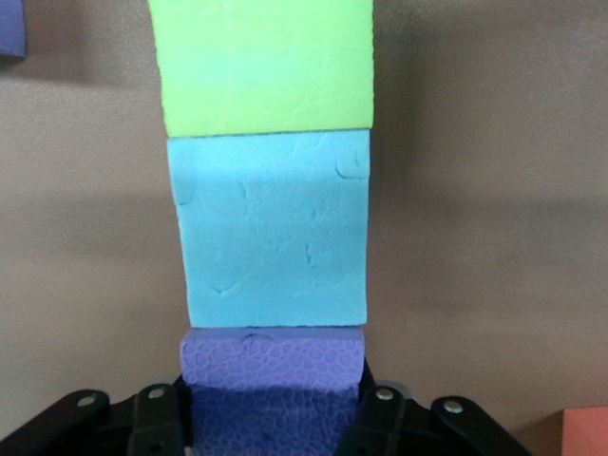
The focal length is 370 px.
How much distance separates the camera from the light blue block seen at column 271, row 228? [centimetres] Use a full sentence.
Relative to the camera, the light blue block seen at column 271, row 228 sits at a depth of 10.3 cm.

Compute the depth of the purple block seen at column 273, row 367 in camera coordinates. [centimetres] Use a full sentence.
The purple block seen at column 273, row 367 is at a depth of 10.9 cm.

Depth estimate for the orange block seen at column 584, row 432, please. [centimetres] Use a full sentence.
From the lens, the orange block seen at column 584, row 432 is about 18.0 cm away.

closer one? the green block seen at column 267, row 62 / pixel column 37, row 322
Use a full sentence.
Measured from the camera, the closer of the green block seen at column 267, row 62 and pixel column 37, row 322 is the green block seen at column 267, row 62.

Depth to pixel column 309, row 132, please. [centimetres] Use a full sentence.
Pixel column 309, row 132 lies at roughly 9.6 cm from the camera.

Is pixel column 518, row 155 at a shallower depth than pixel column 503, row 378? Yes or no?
yes

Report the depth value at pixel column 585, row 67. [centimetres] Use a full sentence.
The distance from the camera to pixel column 585, row 67 is 14.8 cm.

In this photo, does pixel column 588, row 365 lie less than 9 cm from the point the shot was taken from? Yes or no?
no

